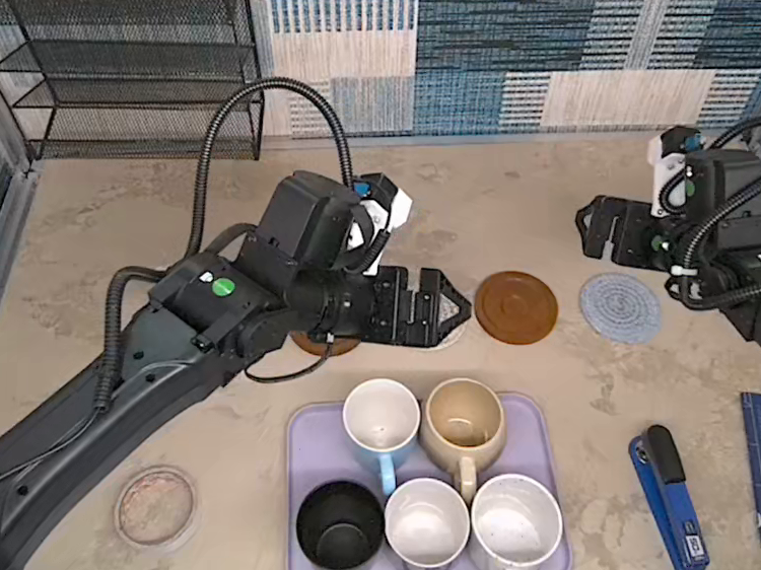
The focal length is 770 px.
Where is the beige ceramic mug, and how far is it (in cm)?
(463, 426), 91.4 cm
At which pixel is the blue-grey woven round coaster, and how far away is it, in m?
(620, 306), 1.026 m
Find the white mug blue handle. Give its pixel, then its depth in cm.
(378, 416), 88.8 cm
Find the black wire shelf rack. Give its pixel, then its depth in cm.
(138, 50), 113.3 cm
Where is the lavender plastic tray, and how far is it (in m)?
(321, 447), 0.903 m
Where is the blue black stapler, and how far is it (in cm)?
(665, 482), 84.2 cm
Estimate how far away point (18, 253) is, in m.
1.112
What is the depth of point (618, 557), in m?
0.833
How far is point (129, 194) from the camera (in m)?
1.174
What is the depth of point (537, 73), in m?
1.185
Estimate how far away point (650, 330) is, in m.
0.997
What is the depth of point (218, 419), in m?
0.942
